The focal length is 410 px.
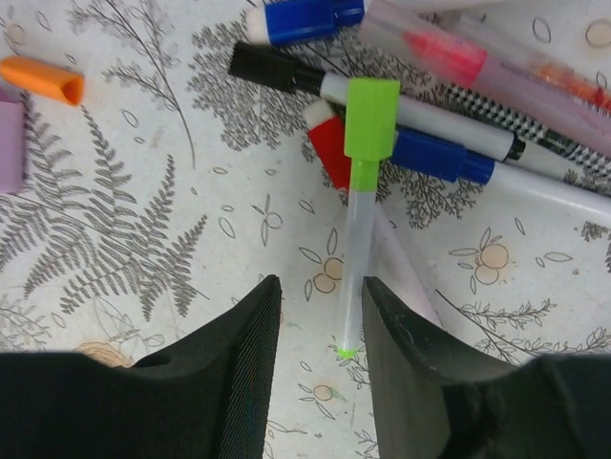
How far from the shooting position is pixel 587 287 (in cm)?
14.6

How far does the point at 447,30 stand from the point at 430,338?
0.105 m

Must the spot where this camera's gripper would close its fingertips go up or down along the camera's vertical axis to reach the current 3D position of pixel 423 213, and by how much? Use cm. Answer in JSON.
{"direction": "up", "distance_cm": 2.6}

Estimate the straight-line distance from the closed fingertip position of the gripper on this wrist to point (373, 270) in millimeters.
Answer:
25

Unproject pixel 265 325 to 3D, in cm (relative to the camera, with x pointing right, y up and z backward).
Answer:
(-1.0, -2.5, -11.0)

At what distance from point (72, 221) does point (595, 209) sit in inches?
8.31

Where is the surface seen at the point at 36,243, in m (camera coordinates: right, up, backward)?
(-0.127, -0.007, -0.199)

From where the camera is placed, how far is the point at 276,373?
0.185 m

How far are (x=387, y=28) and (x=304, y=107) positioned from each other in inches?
1.64

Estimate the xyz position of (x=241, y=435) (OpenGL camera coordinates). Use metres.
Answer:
(-0.013, -0.040, -0.080)

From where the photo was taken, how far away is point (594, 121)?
0.387 feet

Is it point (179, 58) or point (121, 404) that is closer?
point (121, 404)

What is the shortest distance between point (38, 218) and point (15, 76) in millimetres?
62

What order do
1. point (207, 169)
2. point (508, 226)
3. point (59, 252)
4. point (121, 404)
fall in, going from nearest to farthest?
point (121, 404), point (508, 226), point (207, 169), point (59, 252)

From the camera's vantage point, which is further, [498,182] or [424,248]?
[424,248]

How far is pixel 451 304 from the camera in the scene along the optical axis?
15.9 centimetres

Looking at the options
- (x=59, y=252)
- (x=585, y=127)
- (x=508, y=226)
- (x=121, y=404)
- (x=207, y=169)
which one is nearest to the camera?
(x=121, y=404)

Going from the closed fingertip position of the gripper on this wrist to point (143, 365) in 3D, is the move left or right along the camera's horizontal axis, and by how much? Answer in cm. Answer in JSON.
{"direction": "left", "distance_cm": 3.7}

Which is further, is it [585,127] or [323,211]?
[323,211]

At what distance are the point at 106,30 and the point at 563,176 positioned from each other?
0.181 metres

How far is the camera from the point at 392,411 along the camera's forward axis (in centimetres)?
8.1

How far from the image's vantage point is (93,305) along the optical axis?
0.200 m

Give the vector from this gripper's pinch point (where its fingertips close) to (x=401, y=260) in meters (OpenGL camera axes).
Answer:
(0.031, 0.008, -0.009)

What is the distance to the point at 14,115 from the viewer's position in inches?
6.92

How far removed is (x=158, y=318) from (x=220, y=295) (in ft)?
0.113

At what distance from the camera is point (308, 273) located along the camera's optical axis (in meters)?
0.170

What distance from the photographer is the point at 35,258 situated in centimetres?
20.2
